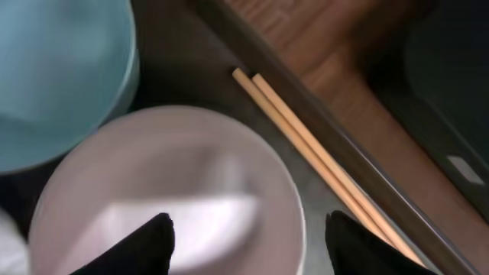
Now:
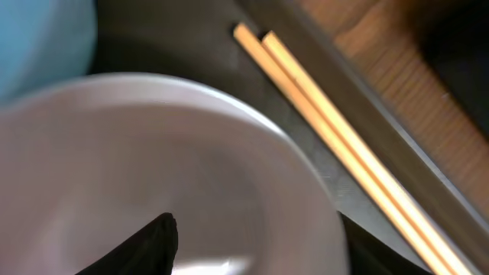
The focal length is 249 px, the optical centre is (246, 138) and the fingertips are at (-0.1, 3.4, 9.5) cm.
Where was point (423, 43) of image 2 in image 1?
[369, 79]
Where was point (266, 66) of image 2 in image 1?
[255, 97]
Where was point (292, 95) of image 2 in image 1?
[273, 117]
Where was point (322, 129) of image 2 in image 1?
[296, 141]
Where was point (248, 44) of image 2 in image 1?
[242, 81]
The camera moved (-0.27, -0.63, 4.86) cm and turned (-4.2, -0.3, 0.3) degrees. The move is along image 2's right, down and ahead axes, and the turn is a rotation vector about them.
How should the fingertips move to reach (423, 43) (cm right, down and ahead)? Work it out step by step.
In image 1: (369, 79)
Lens distortion: small
With the camera's turn undone = (369, 79) rotated by (4.2, 0.3, -0.3) degrees = (373, 58)
Shift in x = 373 - 423 = -50 px
Pixels from centre = 373 - 246 = 127 px
Depth = (focal length * move right - pixels from centre * move ahead) / shift = (249 * (-0.27) - 127 * 4.86) / (-50) = (-67.23 - 617.22) / (-50) = -684.45 / (-50) = 13.7 cm
Right of the camera: about 9.9 cm
Down from the camera: about -5.3 cm
Offset = (right, down, depth) - fingertips = (9.9, -5.3, 13.7) - (-0.1, 3.4, 9.5) = (10.0, -8.7, 4.2) cm
Is that point where the fingertips would close? no
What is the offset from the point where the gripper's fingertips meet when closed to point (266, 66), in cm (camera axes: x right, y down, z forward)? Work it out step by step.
In image 1: (255, 97)
Lens distortion: small
With the camera's turn undone = (255, 97) rotated by (4.2, 0.3, -0.3) degrees = (256, 78)
Shift in y = 78 - 66 = 12 px
Pixels from centre = 78 - 138 = -60 px
Depth = (focal length * move down - pixels from centre * move ahead) / shift = (249 * (-0.63) - (-60) * 4.86) / 12 = (-156.87 - (-291.6)) / 12 = 134.73 / 12 = 11.2 cm
Right of the camera = (x - centre x) * depth / focal length = (266 - 246) * 11.2 / 249 = 0.9 cm
Down from the camera = (y - centre y) * depth / focal length = (66 - 138) * 11.2 / 249 = -3.2 cm
Offset = (right, down, depth) - fingertips = (0.9, -3.2, 11.2) - (-0.1, 3.4, 9.5) = (1.0, -6.6, 1.7) cm
Is that point where the fingertips would close? no
